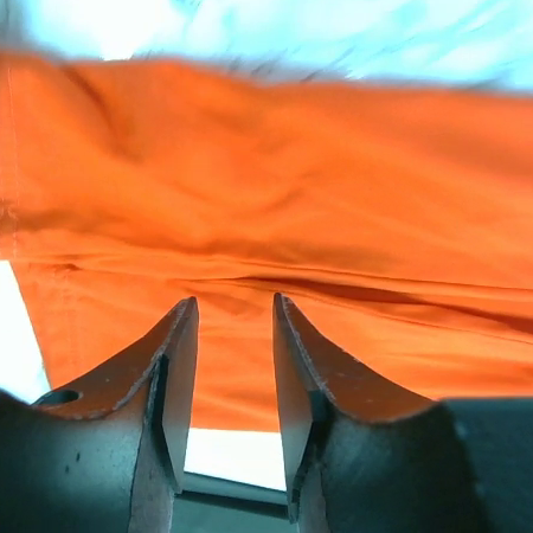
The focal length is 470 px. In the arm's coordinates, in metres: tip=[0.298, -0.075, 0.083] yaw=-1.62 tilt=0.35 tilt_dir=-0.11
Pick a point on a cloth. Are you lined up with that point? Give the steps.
Cloth: pixel (429, 220)
Where the gripper would land: (230, 215)
Offset right in the picture: about 0.091 m
Offset up in the picture: about -0.005 m
Picture right, in the arm's axes = (cos(yaw), sin(yaw)) = (cos(-1.62), sin(-1.62)) = (-0.049, -0.999)
Picture up, in the arm's axes = (-sin(yaw), cos(yaw)) = (0.999, -0.049)
Move = offset right * picture right + offset up * picture up = 0.091 * (-0.049, -0.999) + (-0.005) * (0.999, -0.049) = (-0.009, -0.091) m
Target = tip + move = (0.298, -0.075) + (-0.009, -0.091) = (0.289, -0.166) m
Length of the move = sqrt((-0.009)^2 + (-0.091)^2) = 0.091 m
Lined up (within 0.02 m)? 0.091 >= 0.02, so no
